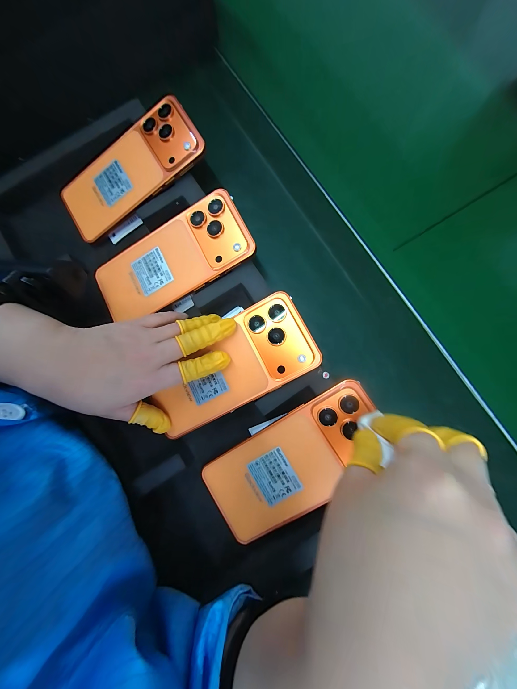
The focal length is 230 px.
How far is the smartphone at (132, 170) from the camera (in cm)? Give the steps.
Edges: (73, 223), (192, 121)
Real size parallel to the image plane: about 16.6 cm
Apparent size = sqrt((192 - 73)^2 + (223 - 121)^2) = 157 px
Distance from the camera = focal length * real size / apparent size = 230 * 16.6 / 157 = 24.3 cm
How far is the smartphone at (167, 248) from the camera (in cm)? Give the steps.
Edges: (105, 303), (241, 218)
Real size parallel to the image plane: about 16.0 cm
Apparent size = sqrt((241 - 105)^2 + (303 - 218)^2) = 160 px
Distance from the camera = focal length * real size / apparent size = 230 * 16.0 / 160 = 23.0 cm
